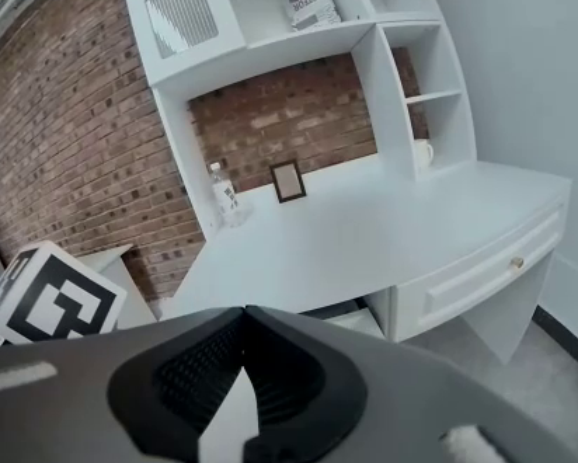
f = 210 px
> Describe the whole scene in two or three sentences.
A white desk with a hutch of shelves and a drawer stands against a brick-patterned wall, with a plain pale wall to the right. On the desk are a clear bottle and a small dark-framed item, a whitish cup sits in the shelving on the right, and what look like books are on an upper shelf. The dark gripper fills the bottom of the view, and a white block with a black square marker pattern is at the left.
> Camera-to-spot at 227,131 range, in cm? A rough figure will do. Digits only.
78
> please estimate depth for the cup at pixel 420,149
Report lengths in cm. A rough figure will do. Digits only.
67
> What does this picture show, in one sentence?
It shows a tilted, wide-angle view over a dark gripper toward a mostly clear white desk with shelves in front of a brick-patterned wall.
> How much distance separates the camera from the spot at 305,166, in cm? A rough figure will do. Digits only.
87
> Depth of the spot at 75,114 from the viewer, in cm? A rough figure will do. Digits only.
62
